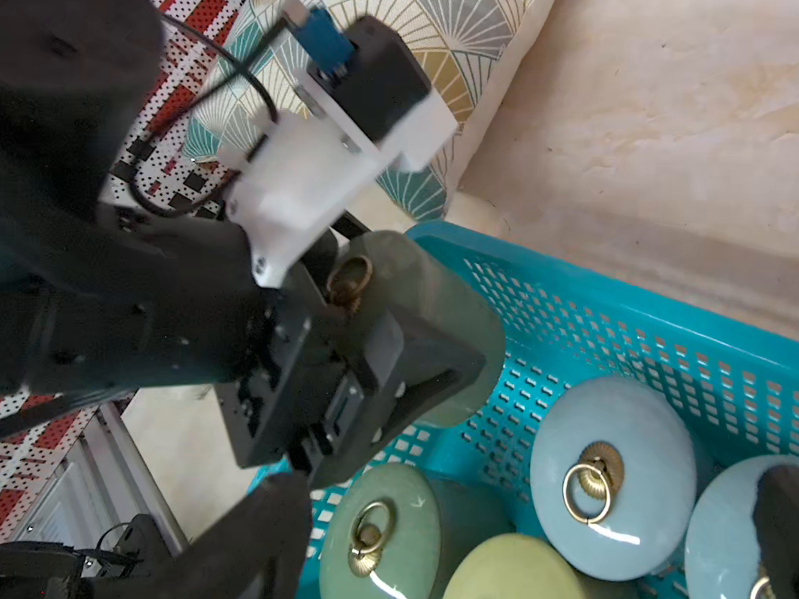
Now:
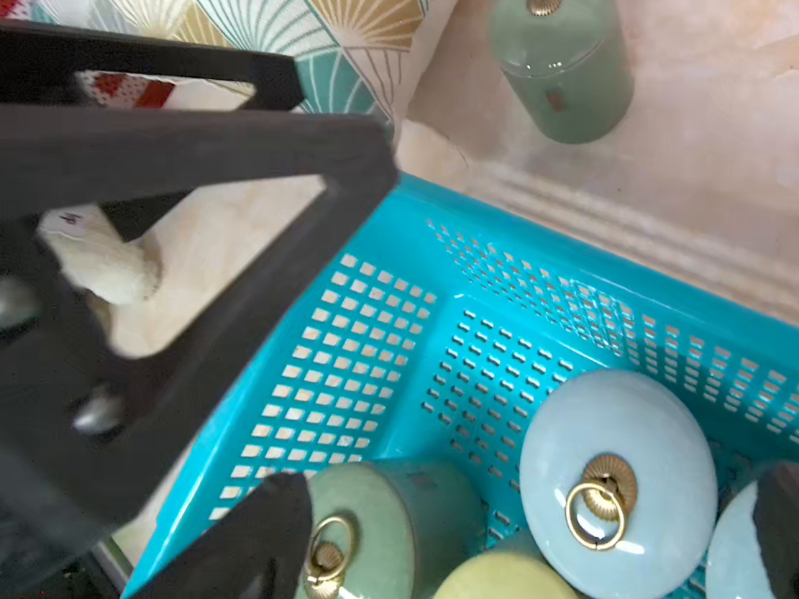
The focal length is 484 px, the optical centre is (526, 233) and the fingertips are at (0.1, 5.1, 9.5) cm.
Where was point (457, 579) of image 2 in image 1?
[473, 555]
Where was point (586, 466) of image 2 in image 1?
[582, 453]
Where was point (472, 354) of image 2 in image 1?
[506, 388]
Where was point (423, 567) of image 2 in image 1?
[448, 551]
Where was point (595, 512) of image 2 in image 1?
[587, 491]
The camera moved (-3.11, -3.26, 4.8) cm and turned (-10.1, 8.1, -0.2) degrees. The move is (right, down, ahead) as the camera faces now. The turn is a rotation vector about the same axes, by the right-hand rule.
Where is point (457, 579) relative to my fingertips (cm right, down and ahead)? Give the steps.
Same point in image 1: (473, 555)
Lens distortion: small
With the camera's turn undone = (473, 555) rotated by (10.1, -8.1, 0.2) degrees = (409, 449)
Shift in y = 449 - 579 = -130 px
Pixels from centre = 449 - 233 = 216 px
Depth = (focal length * move down - pixels from centre * move ahead) / shift = (484 * (-3.26) - 216 * 4.8) / (-130) = (-1577.84 - 1036.8) / (-130) = -2614.64 / (-130) = 20.1 cm
Right of the camera ~ -2.9 cm
Down from the camera ~ 13.4 cm
Offset = (right, down, depth) - fingertips = (-2.9, 13.4, 20.1) - (0.1, 5.1, 9.5) = (-3.0, 8.3, 10.6) cm
Between the fingers? no
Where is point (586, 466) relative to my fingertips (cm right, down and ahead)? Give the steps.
Same point in image 1: (582, 453)
Lens distortion: small
With the camera's turn undone = (582, 453) rotated by (10.1, -8.1, 0.2) degrees = (511, 356)
Shift in y = 356 - 466 = -110 px
Pixels from centre = 356 - 233 = 123 px
Depth = (focal length * move down - pixels from centre * move ahead) / shift = (484 * (-3.26) - 123 * 4.8) / (-110) = (-1577.84 - 590.4) / (-110) = -2168.24 / (-110) = 19.7 cm
Right of the camera ~ 2.5 cm
Down from the camera ~ 8.9 cm
Offset = (right, down, depth) - fingertips = (2.5, 8.9, 19.7) - (0.1, 5.1, 9.5) = (2.4, 3.8, 10.2) cm
Between the fingers? no
